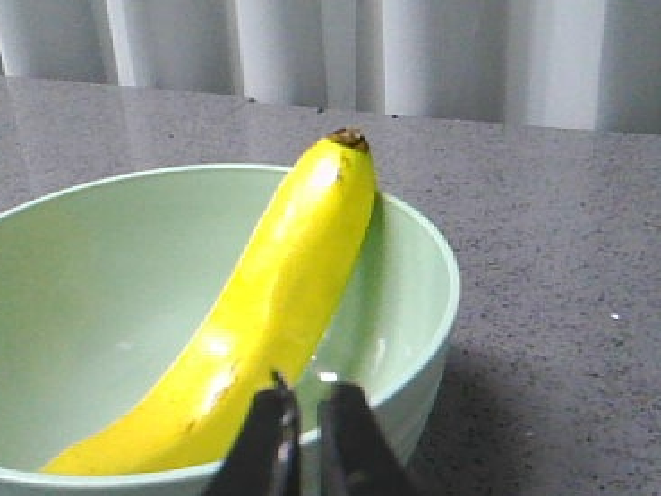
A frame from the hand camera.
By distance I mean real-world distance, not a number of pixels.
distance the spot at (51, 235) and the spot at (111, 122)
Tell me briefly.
Around 15.2 inches, point to point.

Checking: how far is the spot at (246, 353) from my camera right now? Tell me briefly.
12.7 inches, roughly.

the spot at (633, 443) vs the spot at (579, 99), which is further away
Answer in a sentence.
The spot at (579, 99) is further.

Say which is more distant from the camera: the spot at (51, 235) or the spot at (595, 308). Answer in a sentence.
I think the spot at (595, 308).

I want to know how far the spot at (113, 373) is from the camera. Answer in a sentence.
The spot at (113, 373) sits about 14.9 inches away.

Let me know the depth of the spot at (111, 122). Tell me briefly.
Around 28.9 inches.

